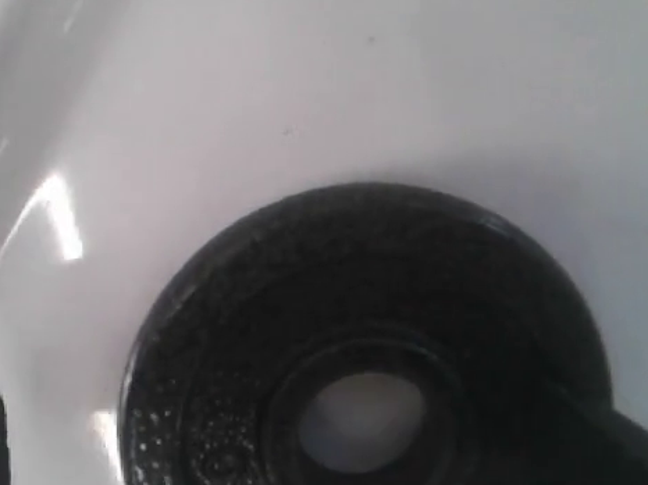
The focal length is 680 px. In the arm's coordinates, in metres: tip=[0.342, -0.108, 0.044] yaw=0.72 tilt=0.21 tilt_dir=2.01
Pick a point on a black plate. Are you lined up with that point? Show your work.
Black plate: pixel (238, 407)
Spot straight below the gripper: (268, 415)
Error right in the image ≈ -0.006 m
Error up in the image ≈ 0.001 m
Image right, in the arm's axes = (cos(yaw), sin(yaw)) = (cos(0.72), sin(0.72)) = (0.752, 0.659)
Image up, in the arm's axes = (-sin(yaw), cos(yaw)) = (-0.659, 0.752)
Move = error right × image right + error up × image up = -0.006 × (0.752, 0.659) + 0.001 × (-0.659, 0.752) = (-0.005, -0.003) m
Goal = tip + move = (0.342, -0.108) + (-0.005, -0.003) = (0.337, -0.111) m
Length of the move = √((-0.005)² + (-0.003)²) = 0.006 m
Lined up (within 0.02 m)? 0.006 < 0.02, so yes
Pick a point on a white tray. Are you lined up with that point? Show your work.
White tray: pixel (238, 86)
Spot straight below the gripper: (268, 415)
Error right in the image ≈ -0.005 m
Error up in the image ≈ 0.061 m
Image right, in the arm's axes = (cos(yaw), sin(yaw)) = (cos(0.72), sin(0.72)) = (0.752, 0.659)
Image up, in the arm's axes = (-sin(yaw), cos(yaw)) = (-0.659, 0.752)
Move = error right × image right + error up × image up = -0.005 × (0.752, 0.659) + 0.061 × (-0.659, 0.752) = (-0.044, 0.043) m
Goal = tip + move = (0.342, -0.108) + (-0.044, 0.043) = (0.298, -0.065) m
Length of the move = √((-0.044)² + 0.043²) = 0.062 m
Lined up (within 0.02 m)? 0.062 ≥ 0.02, so no
